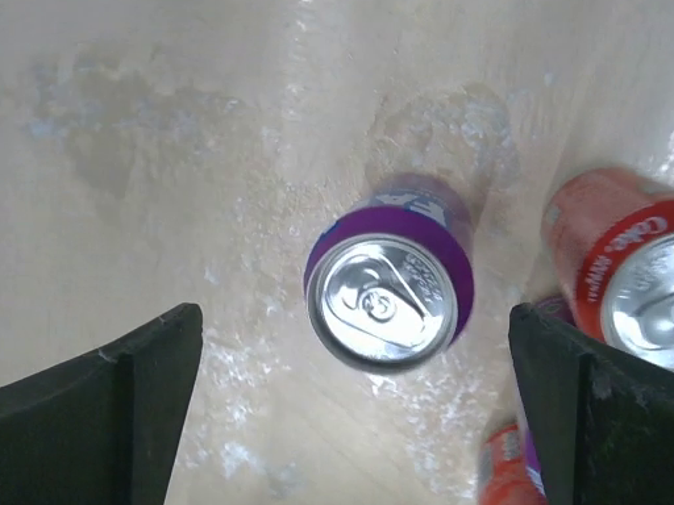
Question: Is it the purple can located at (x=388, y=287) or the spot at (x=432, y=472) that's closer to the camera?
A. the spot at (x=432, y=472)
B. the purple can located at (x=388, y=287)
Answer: B

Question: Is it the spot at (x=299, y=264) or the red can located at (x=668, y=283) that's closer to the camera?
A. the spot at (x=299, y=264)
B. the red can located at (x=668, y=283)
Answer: B

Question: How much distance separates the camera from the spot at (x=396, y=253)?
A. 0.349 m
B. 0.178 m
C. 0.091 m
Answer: B

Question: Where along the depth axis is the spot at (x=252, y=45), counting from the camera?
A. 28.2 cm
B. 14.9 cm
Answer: A

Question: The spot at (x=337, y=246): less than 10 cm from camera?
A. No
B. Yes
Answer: A

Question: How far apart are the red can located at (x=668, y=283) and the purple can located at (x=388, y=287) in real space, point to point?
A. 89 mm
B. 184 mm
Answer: A

